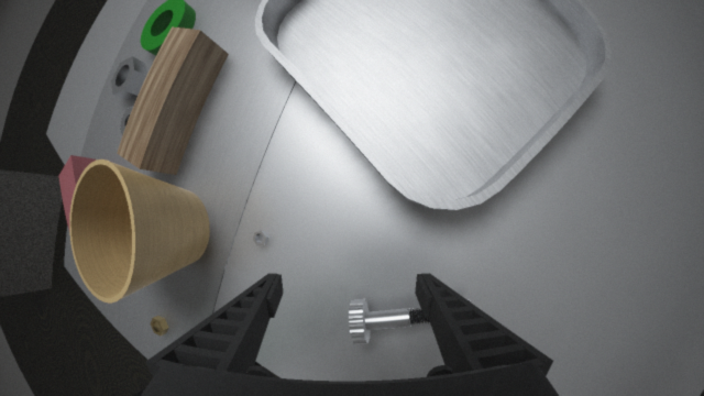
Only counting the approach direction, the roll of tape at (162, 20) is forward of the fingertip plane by 15.6 cm.
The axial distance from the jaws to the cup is 3.0 cm.
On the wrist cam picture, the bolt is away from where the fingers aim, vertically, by 4.8 cm down.
